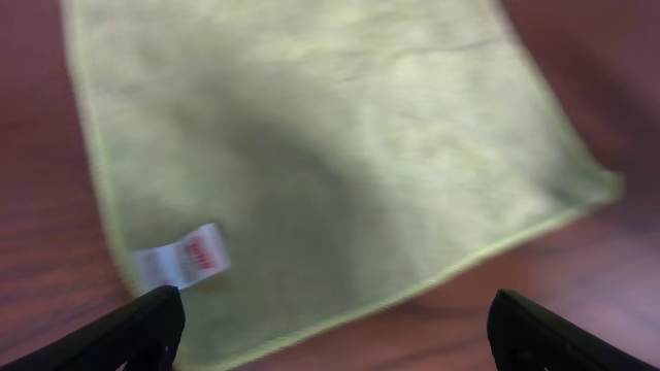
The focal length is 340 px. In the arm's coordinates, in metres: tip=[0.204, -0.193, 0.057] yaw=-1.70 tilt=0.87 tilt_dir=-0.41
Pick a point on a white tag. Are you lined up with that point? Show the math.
White tag: pixel (175, 264)
Going straight down, the gripper lands at: (284, 308)
Offset right in the image ≈ -0.050 m
Offset up in the image ≈ 0.018 m
Image right, in the arm's axes = (cos(yaw), sin(yaw)) = (cos(-1.70), sin(-1.70)) = (-0.129, -0.992)
Image up, in the arm's axes = (-sin(yaw), cos(yaw)) = (0.992, -0.129)
Move = offset right * image right + offset up * image up = -0.050 * (-0.129, -0.992) + 0.018 * (0.992, -0.129) = (0.024, 0.047) m
Goal = tip + move = (0.204, -0.193) + (0.024, 0.047) = (0.228, -0.146) m
Length of the move = sqrt(0.024^2 + 0.047^2) = 0.053 m
Lined up (within 0.02 m)? 0.053 >= 0.02, so no
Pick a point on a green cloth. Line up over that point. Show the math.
Green cloth: pixel (342, 127)
Going straight down, the gripper lands at: (284, 308)
Offset right in the image ≈ 0.027 m
Offset up in the image ≈ 0.100 m
Image right, in the arm's axes = (cos(yaw), sin(yaw)) = (cos(-1.70), sin(-1.70)) = (-0.129, -0.992)
Image up, in the arm's axes = (-sin(yaw), cos(yaw)) = (0.992, -0.129)
Move = offset right * image right + offset up * image up = 0.027 * (-0.129, -0.992) + 0.100 * (0.992, -0.129) = (0.096, -0.040) m
Goal = tip + move = (0.204, -0.193) + (0.096, -0.040) = (0.300, -0.233) m
Length of the move = sqrt(0.096^2 + (-0.040)^2) = 0.104 m
Already lined up (within 0.02 m)? 0.104 >= 0.02, so no
